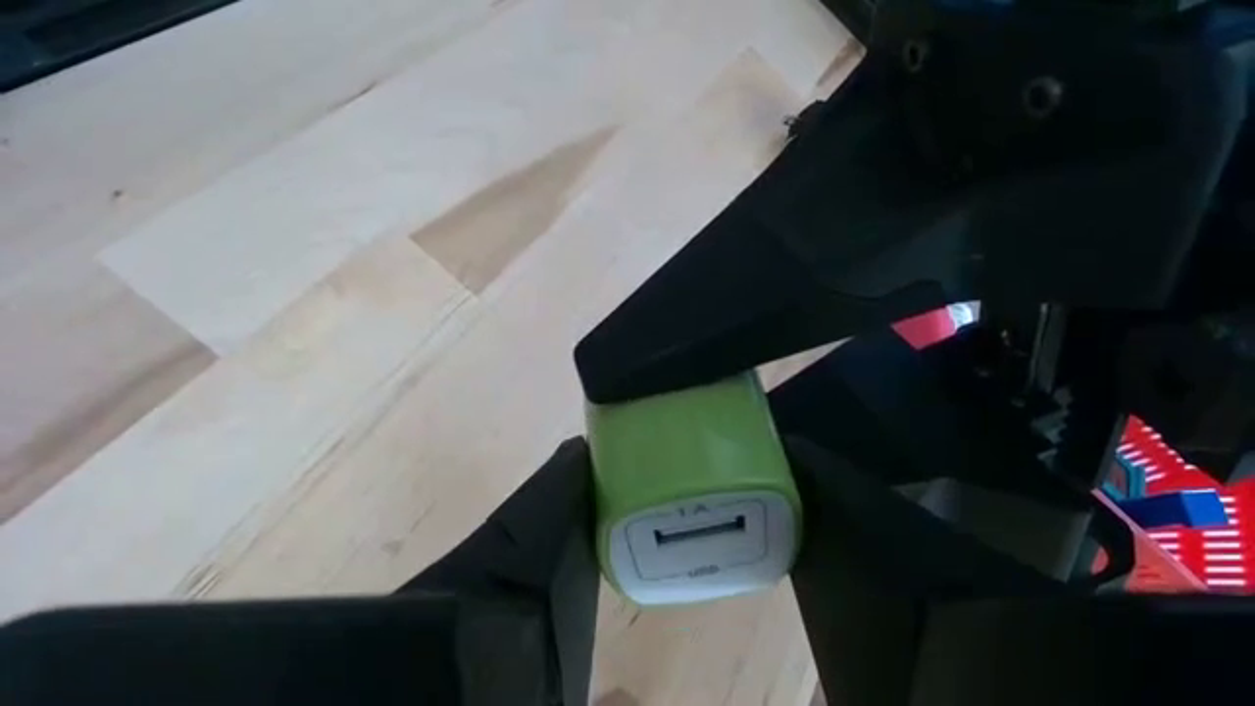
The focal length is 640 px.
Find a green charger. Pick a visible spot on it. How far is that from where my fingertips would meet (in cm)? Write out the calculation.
Where the fingertips would meet: pixel (704, 462), depth ≈ 10.9 cm
Green charger: pixel (691, 497), depth ≈ 8.0 cm
Ahead = object depth − fingertip depth = 8.0 − 10.9 = -2.9 cm
Right of the fingertips ≈ -0.4 cm
Down from the fingertips ≈ 0.0 cm
Distance = √(ahead² + right² + down²) = √((-2.9)² + (-0.4)² + 0.0²) = 2.9 cm
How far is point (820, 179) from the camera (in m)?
0.09
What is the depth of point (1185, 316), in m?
0.10
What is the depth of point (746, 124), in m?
0.34
